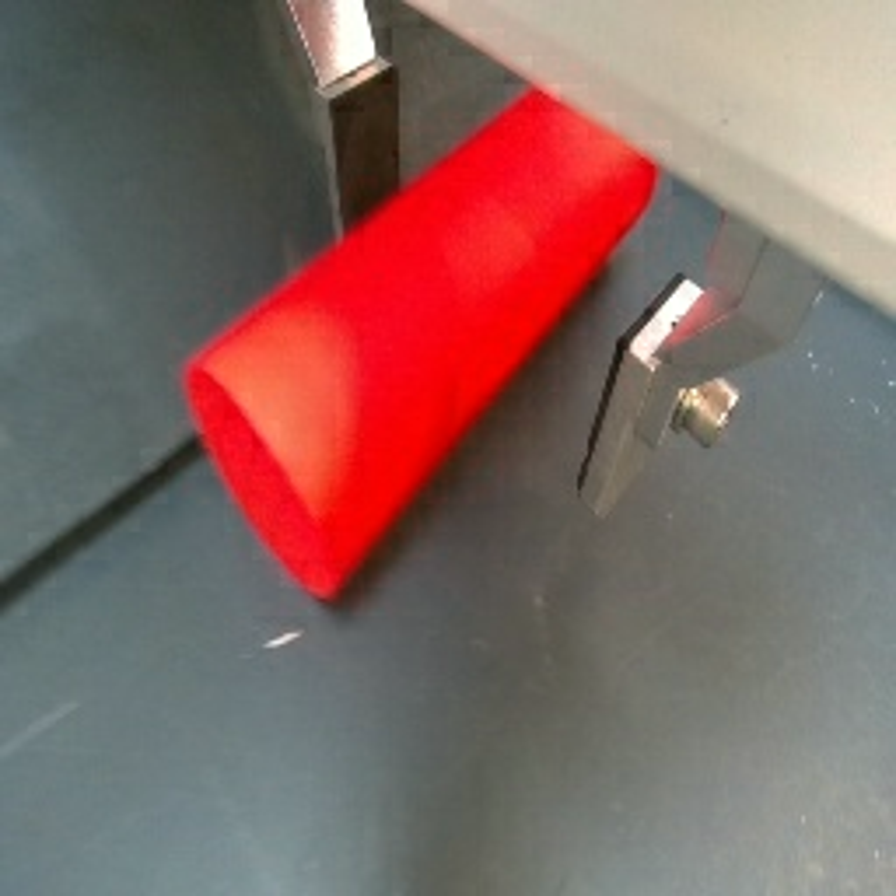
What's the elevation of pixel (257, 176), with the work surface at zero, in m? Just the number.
0.038
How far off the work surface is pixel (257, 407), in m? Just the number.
0.045
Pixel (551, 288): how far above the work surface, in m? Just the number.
0.032
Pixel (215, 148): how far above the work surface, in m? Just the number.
0.045
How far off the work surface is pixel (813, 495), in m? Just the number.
0.000
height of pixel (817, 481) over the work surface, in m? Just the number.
0.000
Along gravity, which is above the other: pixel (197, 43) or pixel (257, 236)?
pixel (197, 43)
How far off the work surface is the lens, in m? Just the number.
0.127
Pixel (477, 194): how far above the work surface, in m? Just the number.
0.049
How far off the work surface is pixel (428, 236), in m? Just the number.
0.050
